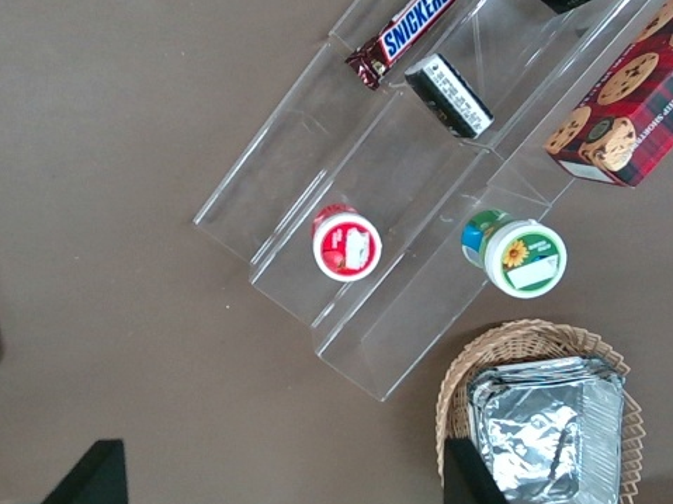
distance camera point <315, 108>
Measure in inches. That's 22.6 inches.
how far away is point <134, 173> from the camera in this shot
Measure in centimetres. I'd say 57.6 centimetres.
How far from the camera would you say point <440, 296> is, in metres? Its depth is about 0.535 metres.
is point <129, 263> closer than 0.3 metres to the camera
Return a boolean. false
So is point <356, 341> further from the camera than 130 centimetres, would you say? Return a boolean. false
